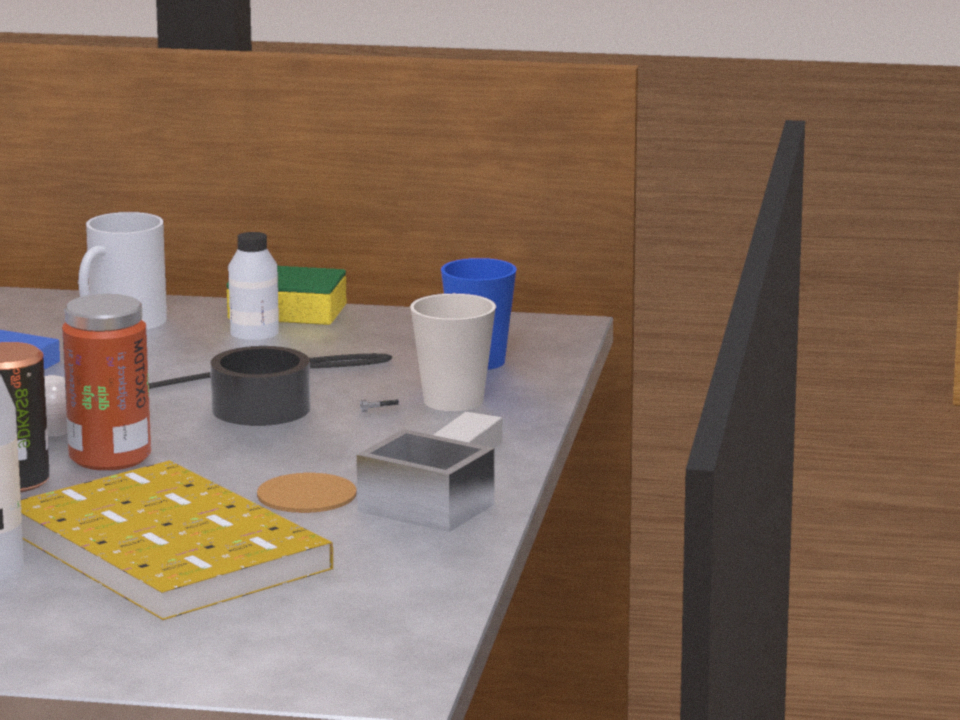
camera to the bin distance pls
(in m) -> roughly 2.6 m
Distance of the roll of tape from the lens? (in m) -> roughly 2.8 m
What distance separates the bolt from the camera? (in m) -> roughly 2.8 m
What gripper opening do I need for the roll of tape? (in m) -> roughly 0.1 m
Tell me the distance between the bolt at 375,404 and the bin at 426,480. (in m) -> roughly 0.3 m
